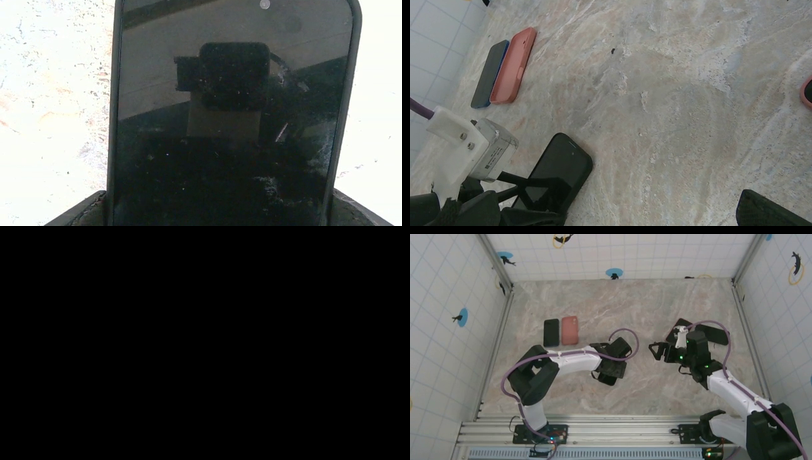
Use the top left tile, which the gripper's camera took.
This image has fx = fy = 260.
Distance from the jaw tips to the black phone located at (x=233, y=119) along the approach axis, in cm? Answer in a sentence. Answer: Along where the gripper points, the separation between its tips and the black phone located at (x=233, y=119) is 0.6 centimeters.
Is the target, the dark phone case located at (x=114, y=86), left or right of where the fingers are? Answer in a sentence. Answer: The side of the gripper that the dark phone case located at (x=114, y=86) is on is the left.
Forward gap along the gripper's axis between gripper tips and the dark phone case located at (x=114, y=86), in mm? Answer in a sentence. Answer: In the pointing direction, the distance still to close between the jaws and the dark phone case located at (x=114, y=86) is 10 millimeters.
